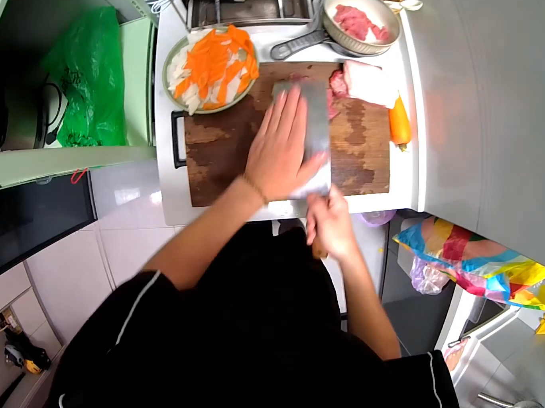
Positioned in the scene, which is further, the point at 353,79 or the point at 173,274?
the point at 353,79

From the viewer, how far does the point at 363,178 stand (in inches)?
20.43

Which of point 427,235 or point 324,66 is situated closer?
point 324,66

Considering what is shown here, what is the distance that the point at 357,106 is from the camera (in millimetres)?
478

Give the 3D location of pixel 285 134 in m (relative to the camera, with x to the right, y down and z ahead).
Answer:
(0.019, -0.107, 0.367)

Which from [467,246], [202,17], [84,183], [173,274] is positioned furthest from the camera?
[84,183]

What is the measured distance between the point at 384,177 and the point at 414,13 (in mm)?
438

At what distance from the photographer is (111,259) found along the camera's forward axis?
4.609 feet

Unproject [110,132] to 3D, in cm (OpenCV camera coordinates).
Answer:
(-38.0, -16.4, 46.7)

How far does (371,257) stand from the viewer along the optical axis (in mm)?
1491

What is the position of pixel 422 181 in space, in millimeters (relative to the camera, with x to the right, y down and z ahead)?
(354, -51, 502)

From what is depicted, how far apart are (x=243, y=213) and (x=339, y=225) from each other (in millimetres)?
146

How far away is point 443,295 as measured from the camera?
72.8 cm

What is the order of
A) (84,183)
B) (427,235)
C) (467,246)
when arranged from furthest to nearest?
(84,183), (427,235), (467,246)

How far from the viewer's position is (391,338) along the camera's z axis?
32.2 cm

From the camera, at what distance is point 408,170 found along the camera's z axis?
523 mm

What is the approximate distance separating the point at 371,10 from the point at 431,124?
1.016 ft

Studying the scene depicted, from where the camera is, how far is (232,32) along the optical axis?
0.41 metres

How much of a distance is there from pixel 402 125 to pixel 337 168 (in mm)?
182

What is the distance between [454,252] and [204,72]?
1.977 feet

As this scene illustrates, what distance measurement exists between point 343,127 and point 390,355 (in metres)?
0.45

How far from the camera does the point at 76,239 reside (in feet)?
3.73

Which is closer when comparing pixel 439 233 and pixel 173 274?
pixel 173 274
